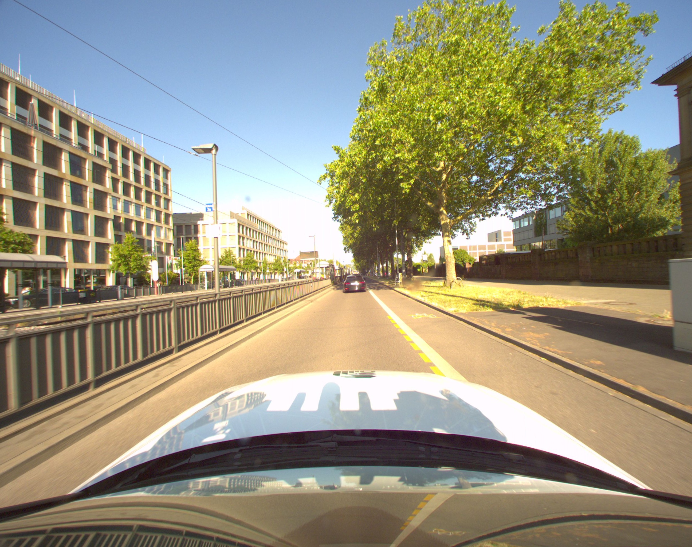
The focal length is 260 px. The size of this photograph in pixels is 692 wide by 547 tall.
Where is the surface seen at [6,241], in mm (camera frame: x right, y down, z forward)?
(-28778, -2510, 21629)

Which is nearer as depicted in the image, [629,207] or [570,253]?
[570,253]

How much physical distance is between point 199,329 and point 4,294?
16.7 metres

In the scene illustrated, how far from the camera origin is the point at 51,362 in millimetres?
2755

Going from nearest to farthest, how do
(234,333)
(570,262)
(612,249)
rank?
1. (234,333)
2. (612,249)
3. (570,262)

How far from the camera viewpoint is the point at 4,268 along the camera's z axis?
39.7 ft

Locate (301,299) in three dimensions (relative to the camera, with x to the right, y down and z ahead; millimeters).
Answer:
(-2818, 1515, 14677)

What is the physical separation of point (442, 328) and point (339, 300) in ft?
29.9

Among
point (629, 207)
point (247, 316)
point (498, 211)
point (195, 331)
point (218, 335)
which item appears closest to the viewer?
point (195, 331)

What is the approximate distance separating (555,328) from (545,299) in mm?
5077

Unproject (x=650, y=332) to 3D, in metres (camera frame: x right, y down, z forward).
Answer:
(6.04, 1.19, 5.22)

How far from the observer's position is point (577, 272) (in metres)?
17.6

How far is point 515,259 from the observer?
24.6 m

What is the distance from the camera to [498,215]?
2307 centimetres

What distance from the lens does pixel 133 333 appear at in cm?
378

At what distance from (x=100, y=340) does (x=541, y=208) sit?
25.9m

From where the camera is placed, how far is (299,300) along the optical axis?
1374 cm

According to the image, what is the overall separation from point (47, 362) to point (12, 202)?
41.9 m

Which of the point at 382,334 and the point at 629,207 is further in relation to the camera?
the point at 629,207

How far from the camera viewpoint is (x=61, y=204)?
1259 inches

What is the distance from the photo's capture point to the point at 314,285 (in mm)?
19524

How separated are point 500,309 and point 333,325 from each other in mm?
5775
